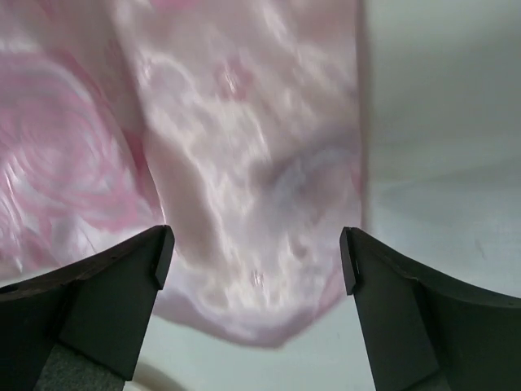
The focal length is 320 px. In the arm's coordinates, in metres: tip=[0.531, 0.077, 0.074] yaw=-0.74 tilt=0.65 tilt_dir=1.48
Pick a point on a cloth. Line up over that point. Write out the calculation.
Cloth: at (245, 163)
Spot straight below the gripper: (292, 199)
Gap right in the picture ≈ -0.030 m
Gap up in the picture ≈ 0.018 m
Picture right, in the arm's axes = (cos(yaw), sin(yaw)) = (cos(-0.74), sin(-0.74)) = (0.738, -0.674)
Picture up, in the arm's axes = (-sin(yaw), cos(yaw)) = (0.674, 0.738)
Move = gap right × picture right + gap up × picture up = -0.030 × (0.738, -0.674) + 0.018 × (0.674, 0.738) = (-0.010, 0.034) m
Target = tip + move = (0.531, 0.077) + (-0.010, 0.034) = (0.521, 0.111) m
Length of the move = √((-0.010)² + 0.034²) = 0.035 m
Already lined up (within 0.02 m)? 0.035 ≥ 0.02, so no
